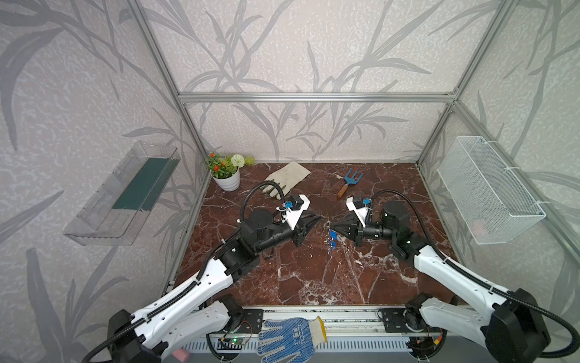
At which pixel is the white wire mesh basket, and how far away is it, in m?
(497, 206), 0.640 m
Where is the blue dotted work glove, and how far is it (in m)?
(302, 332), 0.725 m
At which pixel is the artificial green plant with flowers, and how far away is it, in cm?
(224, 166), 99.7 cm
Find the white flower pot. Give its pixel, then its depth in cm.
(230, 183), 105.9 cm
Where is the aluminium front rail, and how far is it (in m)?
(349, 331), 0.741 m
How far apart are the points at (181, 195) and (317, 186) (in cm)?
65.0
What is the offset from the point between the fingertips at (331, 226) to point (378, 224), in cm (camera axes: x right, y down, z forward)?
13.3, -1.6, -5.3
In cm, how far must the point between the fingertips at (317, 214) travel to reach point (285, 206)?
15.1
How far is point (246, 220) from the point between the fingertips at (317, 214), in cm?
23.0
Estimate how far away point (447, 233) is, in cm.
101.1
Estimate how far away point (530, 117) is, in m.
0.679
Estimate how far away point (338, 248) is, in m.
0.925
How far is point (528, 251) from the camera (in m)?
0.679
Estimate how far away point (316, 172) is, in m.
1.205
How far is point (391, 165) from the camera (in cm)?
123.6
